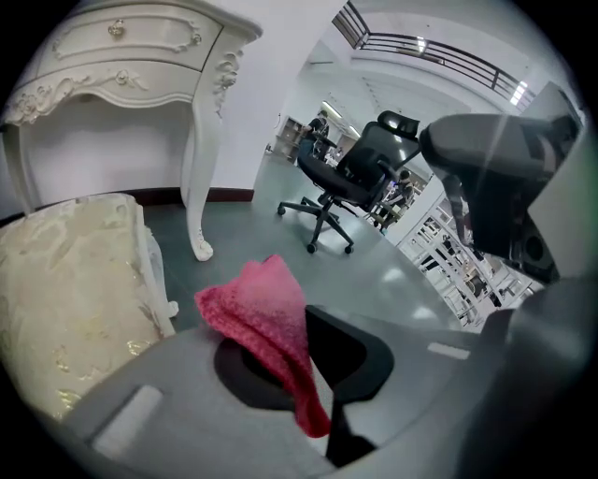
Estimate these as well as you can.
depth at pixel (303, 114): 3.391m
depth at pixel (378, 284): 0.937m
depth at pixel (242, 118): 0.600m
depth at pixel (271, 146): 3.454m
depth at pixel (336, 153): 5.466m
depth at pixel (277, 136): 3.365m
